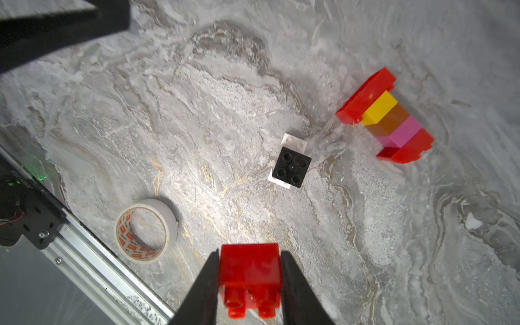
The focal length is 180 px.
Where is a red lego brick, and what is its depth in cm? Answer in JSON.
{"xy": [380, 83], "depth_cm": 21.2}
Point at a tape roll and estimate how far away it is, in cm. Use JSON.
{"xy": [136, 251], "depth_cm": 28.9}
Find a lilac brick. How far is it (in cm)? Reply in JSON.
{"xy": [396, 140], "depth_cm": 21.5}
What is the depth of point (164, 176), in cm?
28.5
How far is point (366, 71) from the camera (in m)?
0.241
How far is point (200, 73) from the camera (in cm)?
26.5
